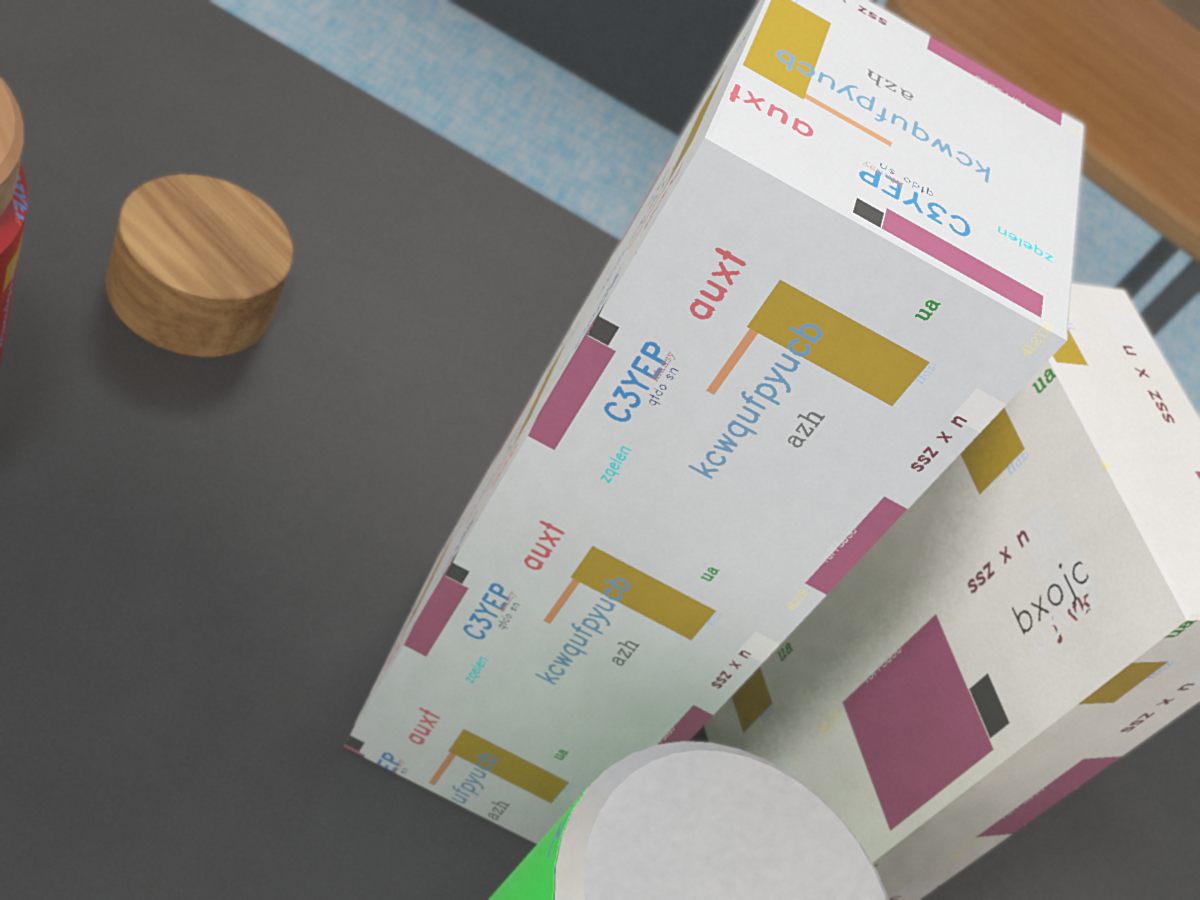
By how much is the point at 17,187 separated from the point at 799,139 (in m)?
0.181

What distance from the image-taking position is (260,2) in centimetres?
180.1

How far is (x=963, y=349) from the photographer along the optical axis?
253 mm

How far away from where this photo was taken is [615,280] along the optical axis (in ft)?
0.912

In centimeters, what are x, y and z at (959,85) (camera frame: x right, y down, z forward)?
(6.9, -7.0, 28.4)

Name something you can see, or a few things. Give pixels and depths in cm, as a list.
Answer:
- box (737, 405): 27.5 cm

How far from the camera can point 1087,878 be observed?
0.467 metres

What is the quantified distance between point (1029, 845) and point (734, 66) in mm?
301

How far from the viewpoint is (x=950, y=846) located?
1.226 feet

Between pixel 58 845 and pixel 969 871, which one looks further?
pixel 969 871

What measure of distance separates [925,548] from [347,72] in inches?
61.23

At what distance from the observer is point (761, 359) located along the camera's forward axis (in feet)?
0.873

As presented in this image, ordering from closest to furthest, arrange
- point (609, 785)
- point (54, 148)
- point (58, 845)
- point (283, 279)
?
point (609, 785) → point (58, 845) → point (283, 279) → point (54, 148)

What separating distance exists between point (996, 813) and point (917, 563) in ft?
0.210

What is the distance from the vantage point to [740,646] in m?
0.320

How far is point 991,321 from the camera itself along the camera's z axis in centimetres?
24.7

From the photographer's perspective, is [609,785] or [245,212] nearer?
[609,785]

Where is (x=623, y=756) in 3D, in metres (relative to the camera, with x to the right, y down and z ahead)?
(0.006, 0.074, 0.358)
